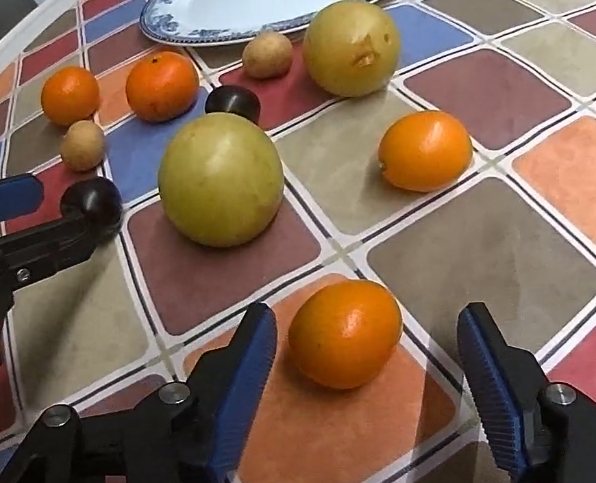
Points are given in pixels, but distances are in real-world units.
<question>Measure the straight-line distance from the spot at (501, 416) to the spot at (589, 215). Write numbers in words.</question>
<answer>eleven centimetres</answer>
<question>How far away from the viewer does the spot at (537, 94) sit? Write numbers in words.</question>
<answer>eighteen centimetres</answer>
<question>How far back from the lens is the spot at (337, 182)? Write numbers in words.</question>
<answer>seventeen centimetres</answer>
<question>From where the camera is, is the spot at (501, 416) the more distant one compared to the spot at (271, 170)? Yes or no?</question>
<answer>no</answer>
